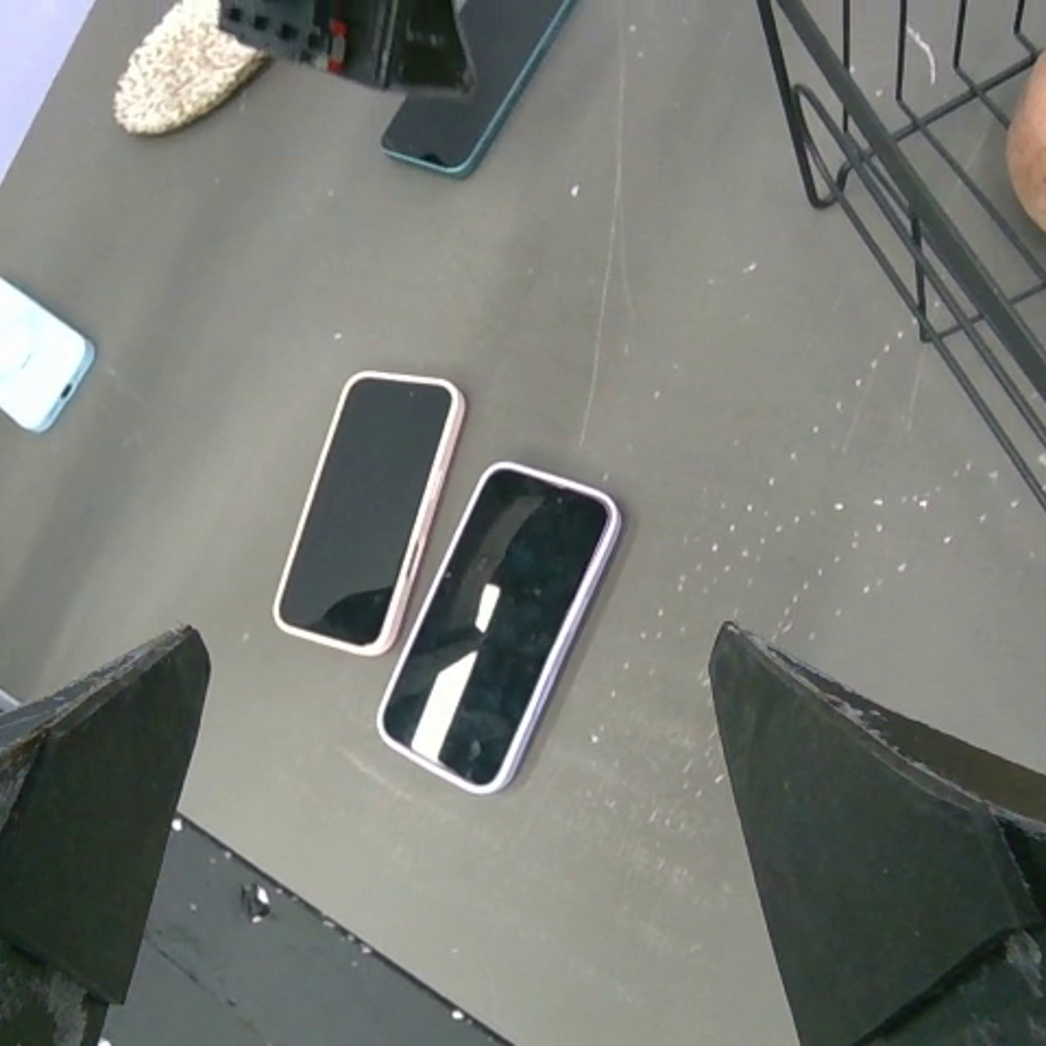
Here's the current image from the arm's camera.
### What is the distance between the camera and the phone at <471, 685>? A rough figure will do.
Around 0.41 metres.

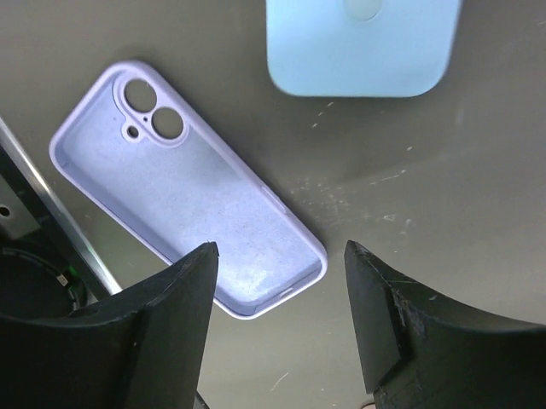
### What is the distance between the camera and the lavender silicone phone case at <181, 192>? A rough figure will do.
Around 0.18 metres.

